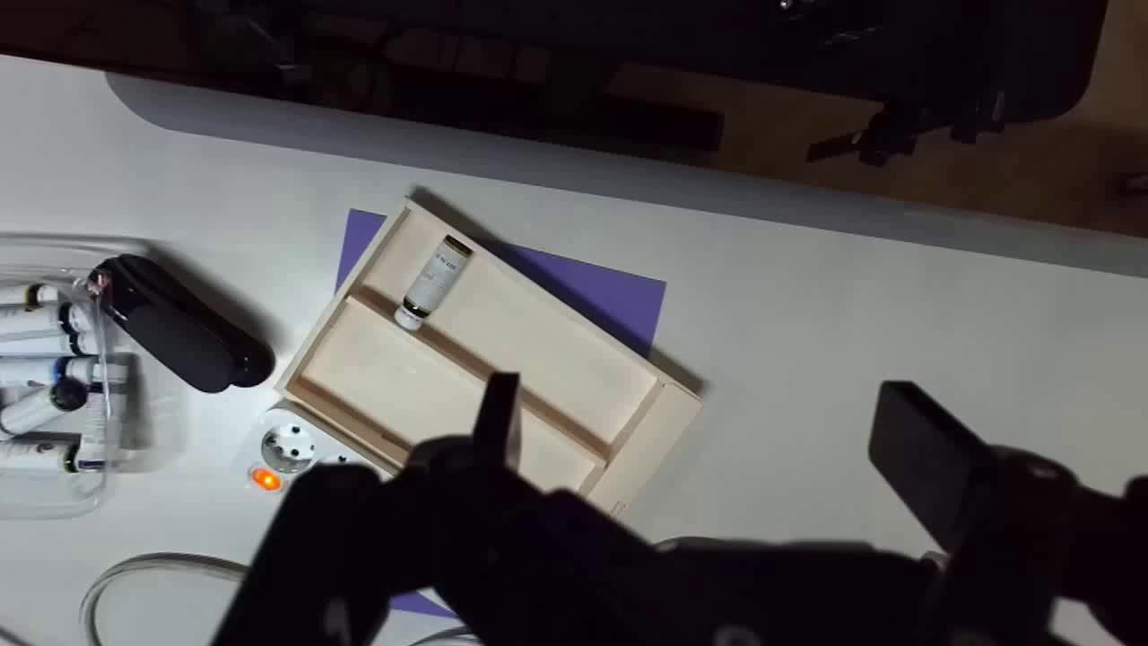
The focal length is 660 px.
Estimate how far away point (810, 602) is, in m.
0.086
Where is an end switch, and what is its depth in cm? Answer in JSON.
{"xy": [266, 479], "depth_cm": 49.9}
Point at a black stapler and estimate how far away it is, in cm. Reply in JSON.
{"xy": [184, 327], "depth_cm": 46.4}
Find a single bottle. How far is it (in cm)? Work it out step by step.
Pixel: (439, 274)
Opposite edges: (403, 327), (461, 243)
Size in the image = sqrt((461 - 403)^2 + (327 - 243)^2) = 102 px
Actual size: about 7.8 cm
Distance from the camera = focal length * actual size / size in the image = 660 * 7.8 / 102 = 50.5 cm
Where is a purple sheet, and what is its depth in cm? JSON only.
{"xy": [583, 292], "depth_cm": 52.9}
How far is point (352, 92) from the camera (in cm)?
117.8
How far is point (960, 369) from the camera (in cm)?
56.7
